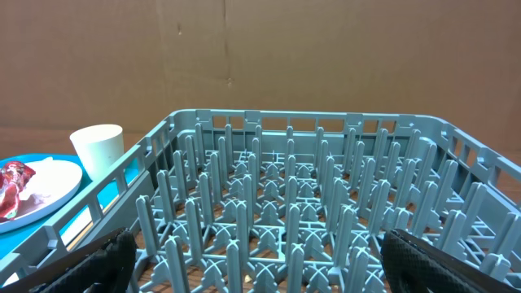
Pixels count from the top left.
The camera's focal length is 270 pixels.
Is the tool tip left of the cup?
no

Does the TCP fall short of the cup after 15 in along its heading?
no

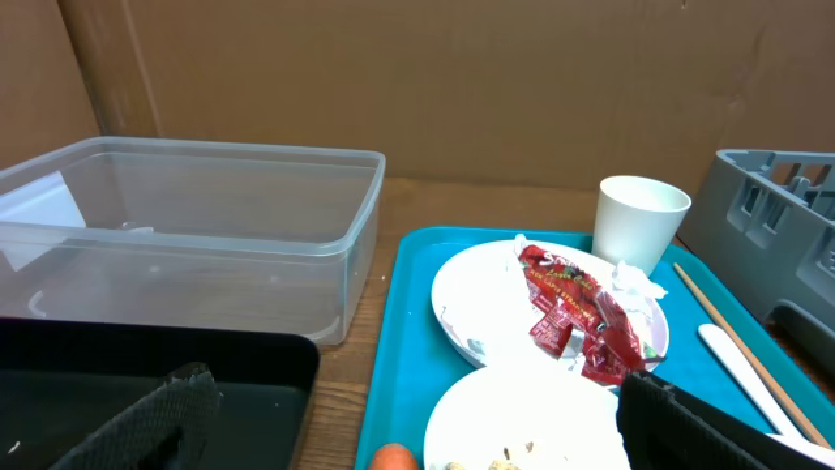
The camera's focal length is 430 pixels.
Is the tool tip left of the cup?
yes

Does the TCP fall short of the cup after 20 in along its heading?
no

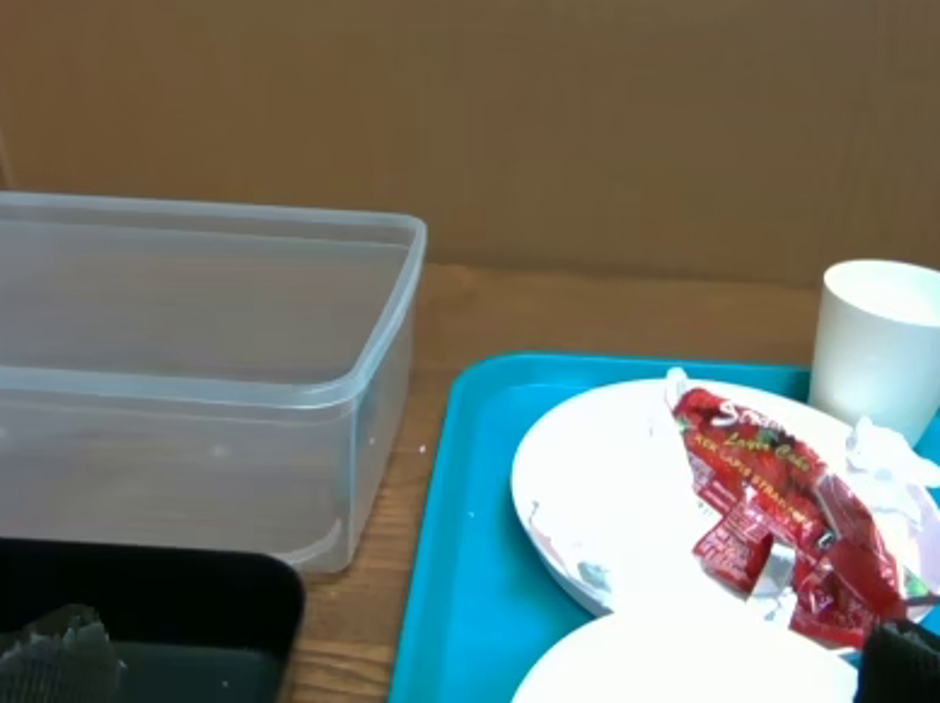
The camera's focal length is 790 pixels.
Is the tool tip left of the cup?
yes

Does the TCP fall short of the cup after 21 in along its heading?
no

